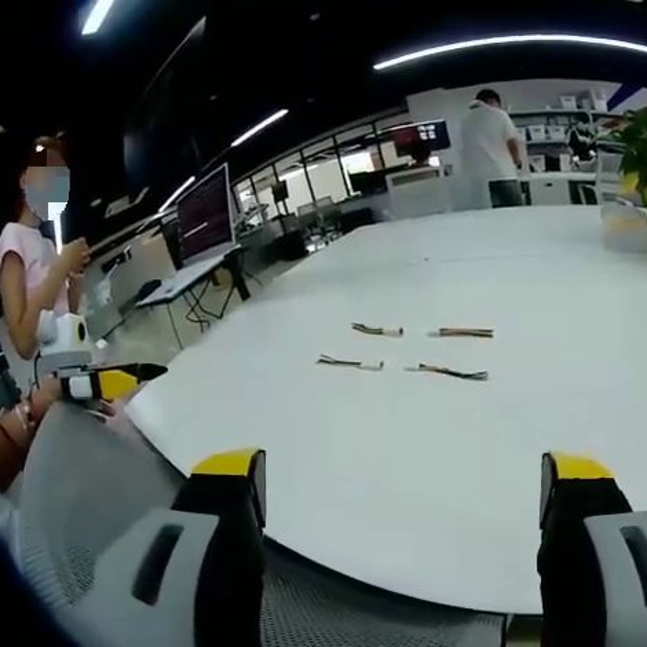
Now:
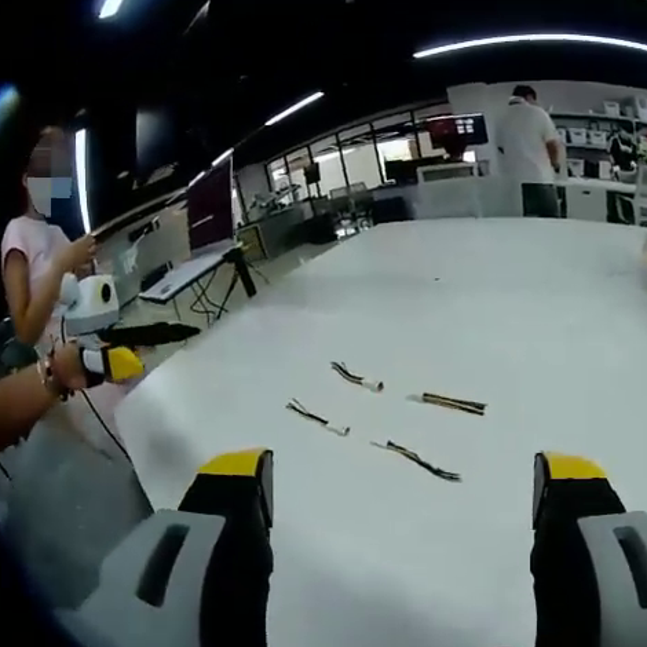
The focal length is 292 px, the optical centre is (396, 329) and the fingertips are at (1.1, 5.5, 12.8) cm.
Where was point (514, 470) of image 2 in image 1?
[529, 373]
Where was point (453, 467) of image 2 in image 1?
[479, 369]
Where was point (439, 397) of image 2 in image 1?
[453, 329]
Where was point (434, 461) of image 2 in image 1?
[462, 370]
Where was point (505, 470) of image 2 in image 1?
[521, 368]
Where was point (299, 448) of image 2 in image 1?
[338, 387]
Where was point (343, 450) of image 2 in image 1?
[380, 379]
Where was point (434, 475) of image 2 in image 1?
[464, 379]
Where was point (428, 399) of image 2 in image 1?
[444, 332]
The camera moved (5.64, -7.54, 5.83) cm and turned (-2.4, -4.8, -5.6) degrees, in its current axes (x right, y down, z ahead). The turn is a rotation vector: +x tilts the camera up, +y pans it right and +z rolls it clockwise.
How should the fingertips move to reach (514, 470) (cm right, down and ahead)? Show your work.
Match in image 1: (529, 373)
Lens distortion: too large to triangulate
Depth by eye: about 20.5 cm
Right of the camera: about 9.6 cm
Down from the camera: about 11.6 cm
Offset = (right, down, depth) - fingertips = (9.6, 11.6, 20.5) - (1.1, 5.5, 12.8) = (8.5, 6.1, 7.7) cm
Between the fingers? no
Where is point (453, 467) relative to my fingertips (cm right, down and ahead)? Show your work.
Match in image 1: (479, 369)
Lens distortion: too large to triangulate
Depth by eye: about 22.2 cm
Right of the camera: about 4.7 cm
Down from the camera: about 11.6 cm
Offset = (right, down, depth) - fingertips = (4.7, 11.6, 22.2) - (1.1, 5.5, 12.8) = (3.6, 6.1, 9.4) cm
Between the fingers? no
